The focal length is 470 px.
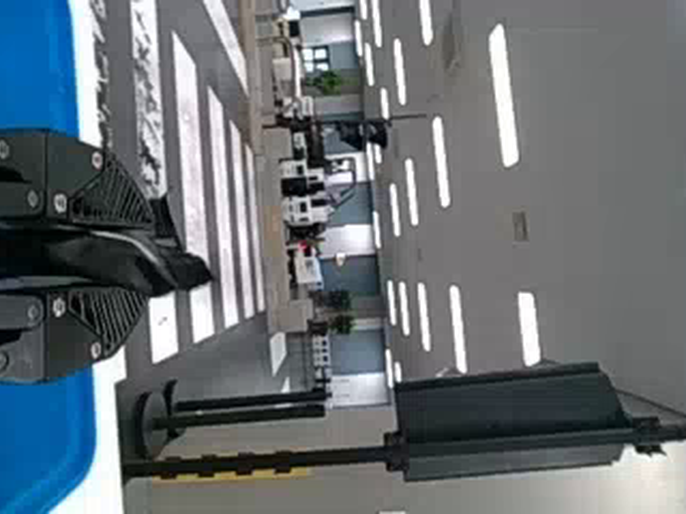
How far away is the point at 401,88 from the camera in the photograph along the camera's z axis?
333.33 inches

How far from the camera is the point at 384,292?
11250mm

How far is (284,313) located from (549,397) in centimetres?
521.9

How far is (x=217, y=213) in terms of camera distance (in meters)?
3.975

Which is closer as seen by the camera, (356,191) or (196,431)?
(196,431)

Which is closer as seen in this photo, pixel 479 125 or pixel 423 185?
pixel 479 125

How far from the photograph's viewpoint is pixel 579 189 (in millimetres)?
3205

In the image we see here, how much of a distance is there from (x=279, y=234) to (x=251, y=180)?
1.074 meters

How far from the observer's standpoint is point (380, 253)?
11317 mm

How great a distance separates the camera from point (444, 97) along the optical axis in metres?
5.983

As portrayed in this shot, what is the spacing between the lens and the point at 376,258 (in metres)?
11.309

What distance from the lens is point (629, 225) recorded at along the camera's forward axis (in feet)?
9.017

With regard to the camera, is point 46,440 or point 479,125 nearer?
point 46,440

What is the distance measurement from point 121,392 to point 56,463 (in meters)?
1.887

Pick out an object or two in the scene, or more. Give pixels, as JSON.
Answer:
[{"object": "shiny black packet", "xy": [91, 258]}]

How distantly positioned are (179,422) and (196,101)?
2.523 meters

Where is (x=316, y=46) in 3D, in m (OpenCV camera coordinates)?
(-0.655, -5.027, 10.953)

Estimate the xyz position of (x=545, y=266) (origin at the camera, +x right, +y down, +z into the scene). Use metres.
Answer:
(1.570, 0.075, 3.783)
